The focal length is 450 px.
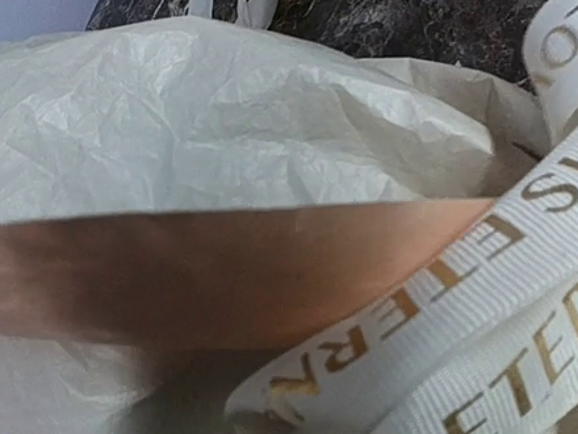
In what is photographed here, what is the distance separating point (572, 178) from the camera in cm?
5.2

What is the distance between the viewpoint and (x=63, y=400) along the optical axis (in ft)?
0.29

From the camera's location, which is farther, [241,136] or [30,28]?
[30,28]

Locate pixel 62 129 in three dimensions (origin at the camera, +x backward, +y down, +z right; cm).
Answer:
(-10.4, -2.3, -5.7)

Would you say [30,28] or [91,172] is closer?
[91,172]

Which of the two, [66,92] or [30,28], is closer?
[66,92]

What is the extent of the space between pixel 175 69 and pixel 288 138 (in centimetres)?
3.8

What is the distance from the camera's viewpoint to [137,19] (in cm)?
40.5

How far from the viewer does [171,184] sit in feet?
0.36

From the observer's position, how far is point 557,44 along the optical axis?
71 mm

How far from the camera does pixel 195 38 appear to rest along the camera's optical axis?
0.393 ft

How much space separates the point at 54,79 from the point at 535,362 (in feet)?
0.41

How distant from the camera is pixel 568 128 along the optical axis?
0.07m

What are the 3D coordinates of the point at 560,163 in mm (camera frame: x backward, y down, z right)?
(-55, -8, 38)

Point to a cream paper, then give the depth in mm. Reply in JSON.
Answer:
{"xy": [158, 125], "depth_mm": 114}

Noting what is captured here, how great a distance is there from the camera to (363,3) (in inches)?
9.60

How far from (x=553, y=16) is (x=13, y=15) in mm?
575

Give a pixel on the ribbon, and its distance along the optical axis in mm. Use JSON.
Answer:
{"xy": [472, 324], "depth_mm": 47}

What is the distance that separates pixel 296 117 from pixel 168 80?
3.7 cm
